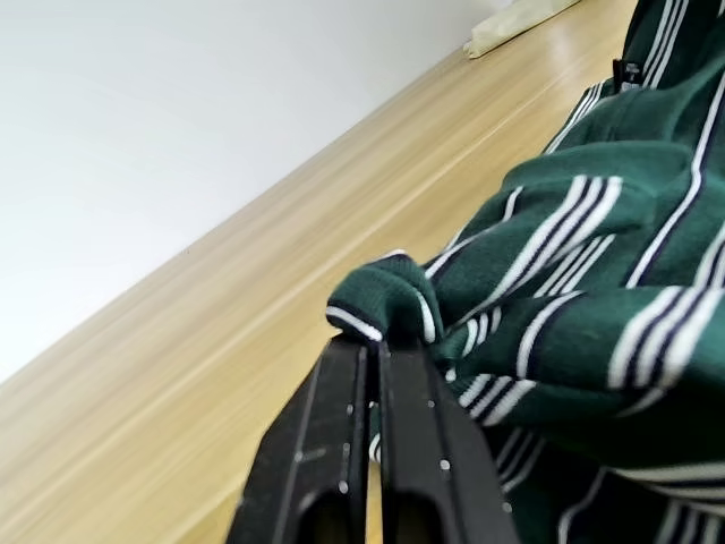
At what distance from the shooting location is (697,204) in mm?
83

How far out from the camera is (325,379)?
61mm

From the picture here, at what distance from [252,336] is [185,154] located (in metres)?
0.369

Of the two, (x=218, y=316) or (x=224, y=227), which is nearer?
(x=218, y=316)

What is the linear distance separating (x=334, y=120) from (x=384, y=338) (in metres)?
0.610

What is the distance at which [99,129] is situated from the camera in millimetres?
436

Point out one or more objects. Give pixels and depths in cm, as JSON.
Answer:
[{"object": "plain white wall", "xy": [171, 113], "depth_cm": 47.2}]

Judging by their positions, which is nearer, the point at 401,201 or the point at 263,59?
the point at 401,201

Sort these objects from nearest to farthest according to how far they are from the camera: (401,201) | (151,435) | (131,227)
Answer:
1. (151,435)
2. (401,201)
3. (131,227)

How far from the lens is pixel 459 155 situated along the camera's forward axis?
32.6 cm

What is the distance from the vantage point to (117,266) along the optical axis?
48.3cm

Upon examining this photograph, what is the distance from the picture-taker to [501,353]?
75 mm

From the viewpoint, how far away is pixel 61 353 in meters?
0.467

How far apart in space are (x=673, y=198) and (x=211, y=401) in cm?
24.8

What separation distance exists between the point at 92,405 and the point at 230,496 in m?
0.223

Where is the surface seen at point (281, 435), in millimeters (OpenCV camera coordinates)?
(-14, 23, 54)

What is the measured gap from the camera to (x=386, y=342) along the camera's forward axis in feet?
0.226

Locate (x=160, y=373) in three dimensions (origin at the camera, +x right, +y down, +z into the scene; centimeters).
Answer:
(-17.3, 6.8, 28.6)
